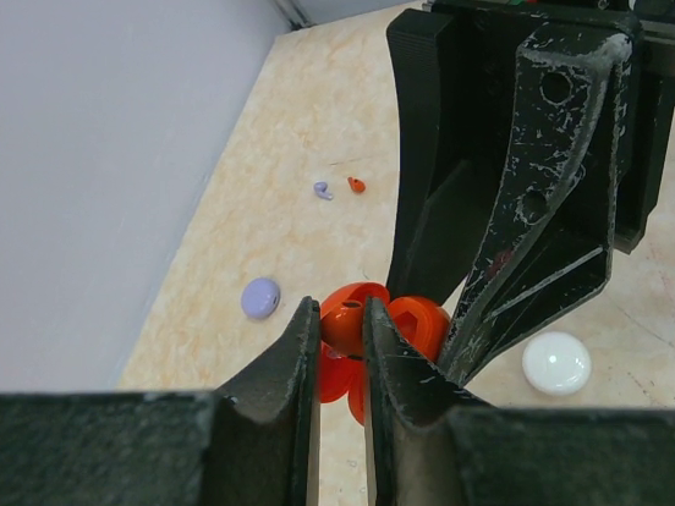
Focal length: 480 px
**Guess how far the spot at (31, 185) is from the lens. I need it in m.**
0.564 meters

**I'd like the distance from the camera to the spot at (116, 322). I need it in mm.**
667 millimeters

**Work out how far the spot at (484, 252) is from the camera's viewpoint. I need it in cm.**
14.4 centimeters

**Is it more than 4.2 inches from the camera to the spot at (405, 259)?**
yes

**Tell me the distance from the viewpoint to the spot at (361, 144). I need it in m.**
0.604 meters

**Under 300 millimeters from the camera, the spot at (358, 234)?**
no

